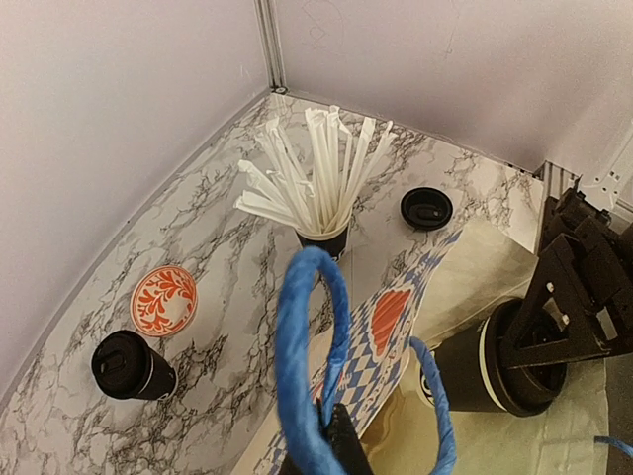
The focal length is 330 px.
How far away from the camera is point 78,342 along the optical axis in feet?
1.547

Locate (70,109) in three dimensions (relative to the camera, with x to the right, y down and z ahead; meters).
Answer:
(-0.421, -0.225, 0.417)

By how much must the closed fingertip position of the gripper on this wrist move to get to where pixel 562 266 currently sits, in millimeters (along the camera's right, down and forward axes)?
(124, -41, 51)

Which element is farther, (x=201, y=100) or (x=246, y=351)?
(x=201, y=100)

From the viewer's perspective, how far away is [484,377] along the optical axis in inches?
7.69

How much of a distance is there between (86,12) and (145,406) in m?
0.632

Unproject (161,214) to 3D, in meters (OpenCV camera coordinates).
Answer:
(-0.321, -0.060, 0.613)

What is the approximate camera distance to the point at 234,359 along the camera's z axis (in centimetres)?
45.2

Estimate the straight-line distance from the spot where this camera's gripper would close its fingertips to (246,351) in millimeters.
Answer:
395

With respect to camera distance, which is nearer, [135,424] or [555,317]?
[555,317]

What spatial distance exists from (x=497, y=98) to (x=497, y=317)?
57.5 cm

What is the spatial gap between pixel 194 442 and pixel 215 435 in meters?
0.034

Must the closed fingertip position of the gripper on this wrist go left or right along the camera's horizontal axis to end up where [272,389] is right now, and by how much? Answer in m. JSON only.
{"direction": "left", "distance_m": 0.070}

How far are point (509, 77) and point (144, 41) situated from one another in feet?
2.314

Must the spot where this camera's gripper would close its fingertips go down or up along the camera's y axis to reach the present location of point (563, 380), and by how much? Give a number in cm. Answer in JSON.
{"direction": "down", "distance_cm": 4.6}

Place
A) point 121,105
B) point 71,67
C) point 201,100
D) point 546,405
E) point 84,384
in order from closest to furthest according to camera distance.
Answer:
1. point 546,405
2. point 71,67
3. point 84,384
4. point 121,105
5. point 201,100

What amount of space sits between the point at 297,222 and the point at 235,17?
1.862 ft

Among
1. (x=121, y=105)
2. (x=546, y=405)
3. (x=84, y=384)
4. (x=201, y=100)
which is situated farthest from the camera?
(x=201, y=100)

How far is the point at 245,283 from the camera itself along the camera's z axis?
1.699 feet

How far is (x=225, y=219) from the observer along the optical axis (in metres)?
0.593

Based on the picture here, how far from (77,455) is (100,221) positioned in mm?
437

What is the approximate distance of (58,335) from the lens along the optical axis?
480mm

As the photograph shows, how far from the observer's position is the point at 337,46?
69.2 centimetres

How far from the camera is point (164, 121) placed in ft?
2.002

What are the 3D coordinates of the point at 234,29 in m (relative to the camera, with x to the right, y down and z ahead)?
(-0.205, -0.502, 0.653)

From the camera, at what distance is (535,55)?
1.545ft

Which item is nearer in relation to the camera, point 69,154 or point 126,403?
point 126,403
